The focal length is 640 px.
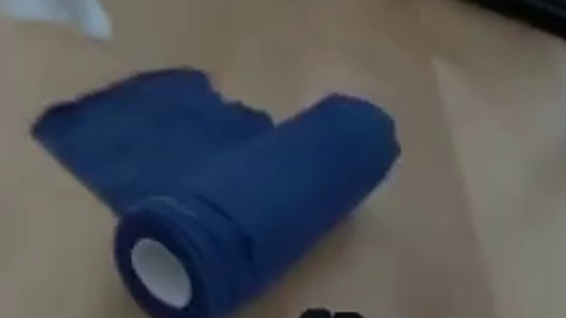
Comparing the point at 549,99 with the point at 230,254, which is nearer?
the point at 230,254

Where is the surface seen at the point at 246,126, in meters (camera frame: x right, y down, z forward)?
(-0.017, -0.014, 0.297)

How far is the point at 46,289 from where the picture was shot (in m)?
0.18

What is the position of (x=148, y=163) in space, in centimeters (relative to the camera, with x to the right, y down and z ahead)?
(-5.3, 0.2, 24.9)

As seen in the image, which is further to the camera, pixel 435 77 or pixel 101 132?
pixel 435 77

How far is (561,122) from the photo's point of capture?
44.6 centimetres

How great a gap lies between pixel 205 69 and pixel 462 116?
16.5cm

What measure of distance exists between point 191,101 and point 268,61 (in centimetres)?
7.7

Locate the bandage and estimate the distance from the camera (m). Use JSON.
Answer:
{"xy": [234, 209], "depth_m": 0.183}

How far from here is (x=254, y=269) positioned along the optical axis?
185 mm

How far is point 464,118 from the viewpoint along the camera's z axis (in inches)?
15.50

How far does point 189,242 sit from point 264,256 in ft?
0.09

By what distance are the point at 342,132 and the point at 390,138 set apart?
2.9 cm

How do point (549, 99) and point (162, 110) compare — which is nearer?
point (162, 110)

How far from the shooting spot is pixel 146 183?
0.24m

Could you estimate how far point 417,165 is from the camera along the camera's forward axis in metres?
0.33

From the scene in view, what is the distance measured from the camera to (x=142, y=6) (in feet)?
1.19

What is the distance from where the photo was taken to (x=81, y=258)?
0.20m
